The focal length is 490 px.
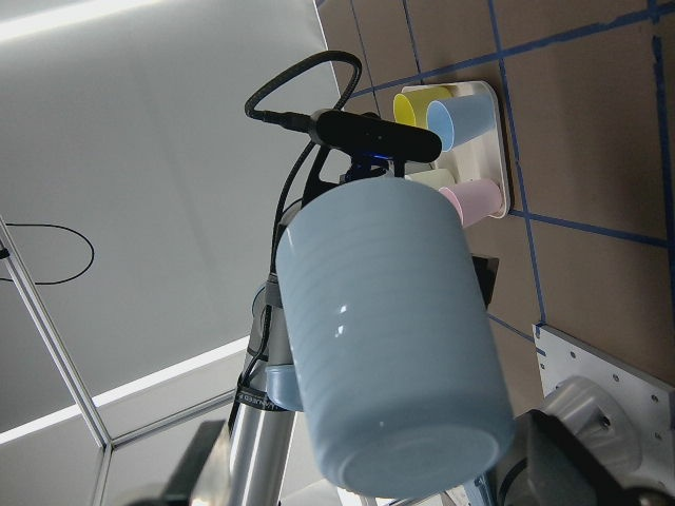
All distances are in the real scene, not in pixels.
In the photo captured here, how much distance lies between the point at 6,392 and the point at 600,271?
6.743ft

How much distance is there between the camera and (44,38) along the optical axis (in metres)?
1.70

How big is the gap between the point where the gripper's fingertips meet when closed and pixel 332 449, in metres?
0.02

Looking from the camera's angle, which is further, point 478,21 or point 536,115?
point 478,21

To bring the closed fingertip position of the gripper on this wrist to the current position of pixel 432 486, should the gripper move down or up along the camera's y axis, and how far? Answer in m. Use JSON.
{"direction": "down", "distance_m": 0.029}

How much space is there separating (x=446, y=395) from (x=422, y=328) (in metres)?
0.02

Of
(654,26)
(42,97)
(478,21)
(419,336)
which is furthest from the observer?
(42,97)

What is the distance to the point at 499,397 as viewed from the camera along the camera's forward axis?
0.16 metres

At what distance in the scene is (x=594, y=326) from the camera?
2.279ft

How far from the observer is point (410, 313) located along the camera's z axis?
0.17m

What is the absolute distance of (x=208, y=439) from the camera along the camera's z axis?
135mm

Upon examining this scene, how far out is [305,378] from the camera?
18.4cm

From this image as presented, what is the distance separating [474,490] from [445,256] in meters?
0.60

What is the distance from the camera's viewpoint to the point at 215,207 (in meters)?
1.94

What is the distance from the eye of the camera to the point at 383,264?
0.597ft

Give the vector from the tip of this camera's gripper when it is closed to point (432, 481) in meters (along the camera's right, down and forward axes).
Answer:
(0.022, 0.025, 0.018)

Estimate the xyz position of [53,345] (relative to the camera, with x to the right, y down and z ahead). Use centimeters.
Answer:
(-74.3, 23.9, 126.9)

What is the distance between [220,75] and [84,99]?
1.619 feet

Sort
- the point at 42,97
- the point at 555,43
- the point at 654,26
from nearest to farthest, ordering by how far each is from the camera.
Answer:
the point at 654,26 < the point at 555,43 < the point at 42,97

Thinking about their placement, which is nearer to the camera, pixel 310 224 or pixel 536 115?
pixel 310 224

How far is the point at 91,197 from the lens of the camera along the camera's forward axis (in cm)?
183.5

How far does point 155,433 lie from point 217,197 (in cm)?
89.3

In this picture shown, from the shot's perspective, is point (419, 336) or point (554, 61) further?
point (554, 61)

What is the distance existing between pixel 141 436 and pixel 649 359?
1.36 m

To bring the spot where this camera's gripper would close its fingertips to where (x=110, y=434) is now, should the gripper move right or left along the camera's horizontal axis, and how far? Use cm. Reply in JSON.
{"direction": "left", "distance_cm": 69.8}

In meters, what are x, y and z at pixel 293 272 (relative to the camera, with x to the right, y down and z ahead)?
(-0.020, 0.008, 0.210)

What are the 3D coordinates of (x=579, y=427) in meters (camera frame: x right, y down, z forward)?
(0.337, 0.246, 0.688)
